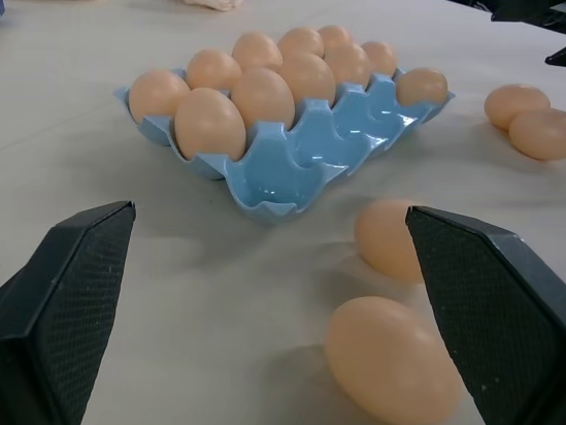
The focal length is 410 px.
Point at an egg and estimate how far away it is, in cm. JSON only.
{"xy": [389, 359], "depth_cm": 13.4}
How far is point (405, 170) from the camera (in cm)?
28.9
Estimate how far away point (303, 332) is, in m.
0.175
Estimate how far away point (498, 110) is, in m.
0.348
